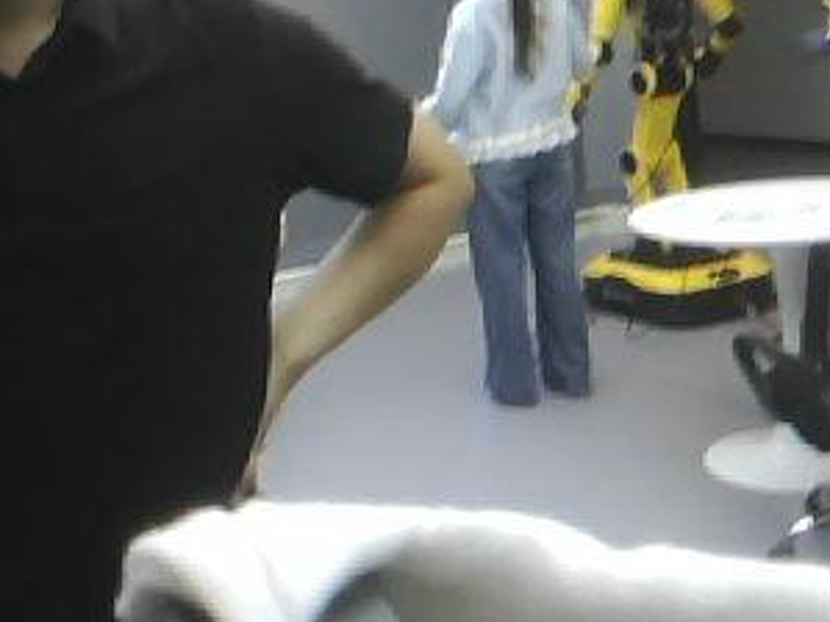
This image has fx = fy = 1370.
The cloth near column 501, row 115 is how far from the camera?
[a] 3.82 meters
[b] 5.60 meters

a

Measure the width of the fabric near column 520, row 217 from the image.
[a] 0.15 meters
[b] 0.30 meters

b

Who's farther from the camera here, the fabric near column 520, row 217 or the T-shirt near column 1, row 273?
[a] the fabric
[b] the T-shirt

a

